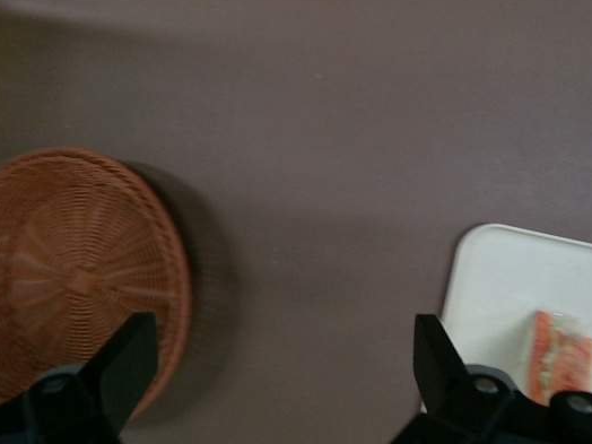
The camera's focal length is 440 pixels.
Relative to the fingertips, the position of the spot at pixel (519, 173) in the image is higher.
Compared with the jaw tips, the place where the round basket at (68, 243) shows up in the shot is higher.
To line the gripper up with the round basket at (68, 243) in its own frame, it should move 269 mm to the left and 73 mm down.
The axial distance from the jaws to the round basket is 316 mm.
